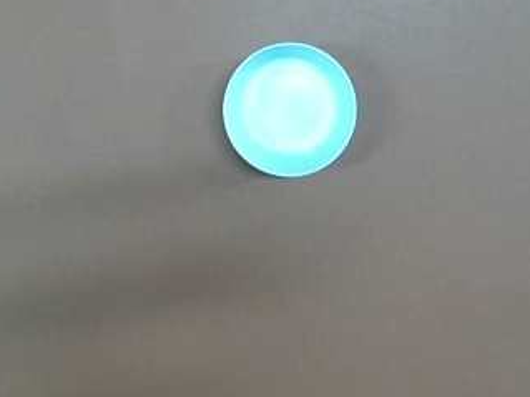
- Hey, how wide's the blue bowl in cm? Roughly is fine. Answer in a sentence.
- The physical width of the blue bowl comes out to 13 cm.
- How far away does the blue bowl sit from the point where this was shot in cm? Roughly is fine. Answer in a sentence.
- The blue bowl lies at roughly 61 cm from the camera.
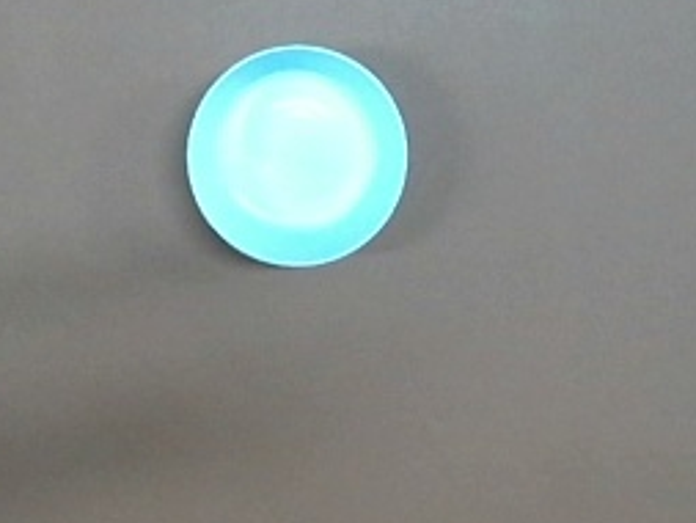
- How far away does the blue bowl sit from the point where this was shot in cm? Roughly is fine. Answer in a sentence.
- The blue bowl lies at roughly 61 cm from the camera.
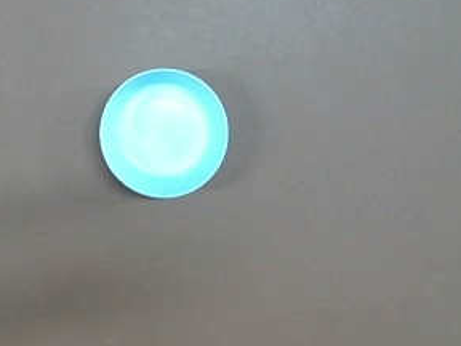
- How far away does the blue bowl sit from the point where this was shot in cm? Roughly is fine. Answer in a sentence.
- The blue bowl lies at roughly 61 cm from the camera.
